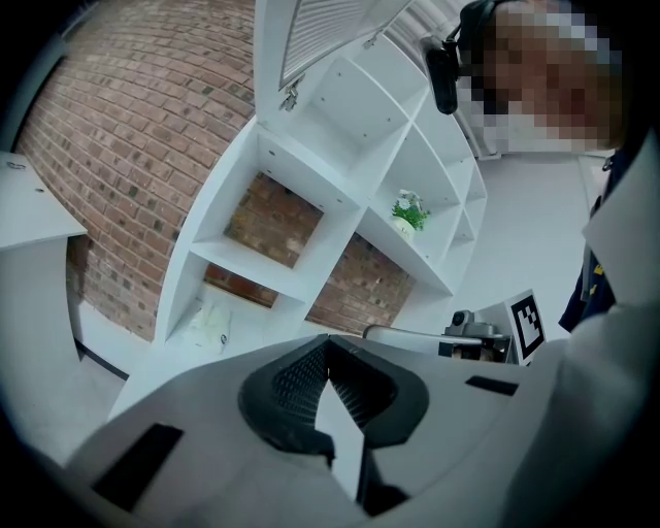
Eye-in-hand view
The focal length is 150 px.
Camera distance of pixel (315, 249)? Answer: 44.7 cm.
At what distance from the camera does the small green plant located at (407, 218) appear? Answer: 49.3 cm.
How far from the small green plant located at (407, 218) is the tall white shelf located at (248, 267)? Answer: 50.5 cm.
